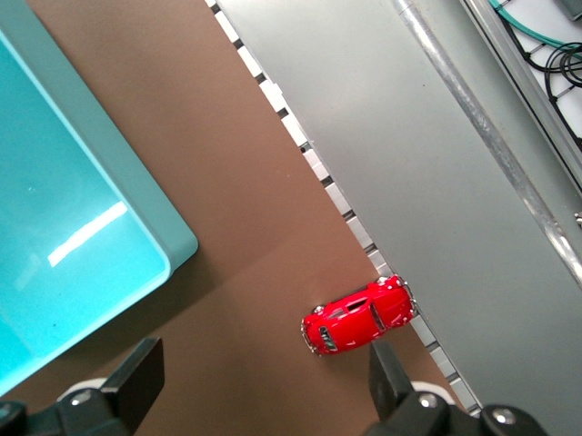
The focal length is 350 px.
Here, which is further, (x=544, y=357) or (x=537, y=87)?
(x=544, y=357)

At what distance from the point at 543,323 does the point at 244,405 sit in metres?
1.12

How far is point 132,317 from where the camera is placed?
0.37 meters

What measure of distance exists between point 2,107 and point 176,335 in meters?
0.29

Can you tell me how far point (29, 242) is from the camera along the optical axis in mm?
362

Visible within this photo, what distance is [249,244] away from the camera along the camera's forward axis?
35.4 centimetres

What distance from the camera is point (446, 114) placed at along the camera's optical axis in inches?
41.69

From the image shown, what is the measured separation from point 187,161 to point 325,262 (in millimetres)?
170

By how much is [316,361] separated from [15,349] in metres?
0.32

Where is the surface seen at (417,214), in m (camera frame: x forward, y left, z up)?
(1.089, -0.386, 0.016)

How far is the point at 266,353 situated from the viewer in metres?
0.36

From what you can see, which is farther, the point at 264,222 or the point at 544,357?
the point at 544,357

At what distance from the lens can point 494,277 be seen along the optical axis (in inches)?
43.12

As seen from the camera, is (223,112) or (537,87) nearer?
(223,112)

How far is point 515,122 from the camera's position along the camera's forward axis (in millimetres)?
1039

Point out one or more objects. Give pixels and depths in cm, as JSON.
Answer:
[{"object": "blue box", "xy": [137, 195], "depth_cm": 28.1}, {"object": "red beetle toy", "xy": [359, 315], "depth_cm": 32.1}]

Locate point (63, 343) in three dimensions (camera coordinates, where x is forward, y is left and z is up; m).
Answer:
(0.369, 0.243, -0.131)

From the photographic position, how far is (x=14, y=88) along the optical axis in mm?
347
